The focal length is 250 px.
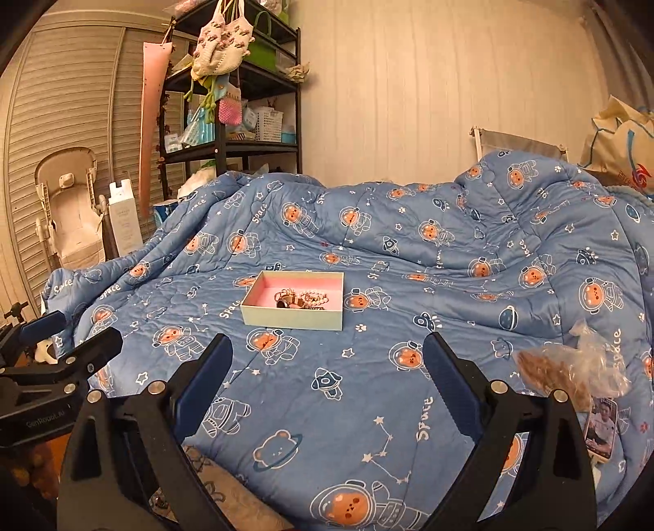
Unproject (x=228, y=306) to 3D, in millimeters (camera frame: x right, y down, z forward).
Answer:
(-223, 98, 536)

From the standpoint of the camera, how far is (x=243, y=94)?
1.393 meters

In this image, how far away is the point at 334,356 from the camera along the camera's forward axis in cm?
40.2

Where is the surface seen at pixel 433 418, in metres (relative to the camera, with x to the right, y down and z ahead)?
(0.145, 0.210, 0.271)

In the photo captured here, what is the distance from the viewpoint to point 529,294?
41.4 centimetres

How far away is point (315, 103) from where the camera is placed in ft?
4.795

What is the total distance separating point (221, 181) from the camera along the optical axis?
2.879ft

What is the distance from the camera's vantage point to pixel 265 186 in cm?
78.4

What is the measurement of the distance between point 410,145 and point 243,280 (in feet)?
4.189

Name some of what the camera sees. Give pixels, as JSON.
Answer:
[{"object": "photo card", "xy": [601, 427]}, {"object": "crinkled plastic bag", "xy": [572, 368]}]

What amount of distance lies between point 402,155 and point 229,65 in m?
1.106

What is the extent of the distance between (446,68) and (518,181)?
41.16 inches

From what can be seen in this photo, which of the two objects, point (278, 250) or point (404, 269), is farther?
point (278, 250)

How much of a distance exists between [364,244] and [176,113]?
2098 millimetres

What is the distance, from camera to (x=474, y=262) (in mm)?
608

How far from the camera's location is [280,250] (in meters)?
0.775

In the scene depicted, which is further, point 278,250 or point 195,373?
point 278,250

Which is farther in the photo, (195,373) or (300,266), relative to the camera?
(300,266)
